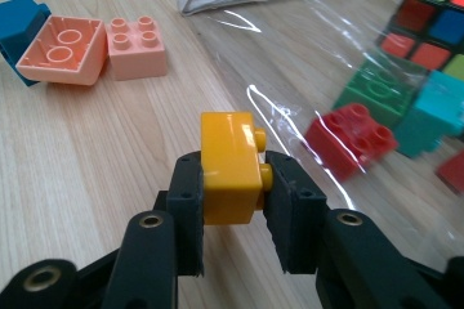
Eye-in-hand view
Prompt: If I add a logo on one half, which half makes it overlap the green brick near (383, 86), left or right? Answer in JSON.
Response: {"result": "right"}

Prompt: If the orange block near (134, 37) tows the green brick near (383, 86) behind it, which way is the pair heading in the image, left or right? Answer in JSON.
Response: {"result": "left"}

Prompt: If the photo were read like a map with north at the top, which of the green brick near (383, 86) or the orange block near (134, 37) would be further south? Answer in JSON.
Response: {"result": "the green brick"}

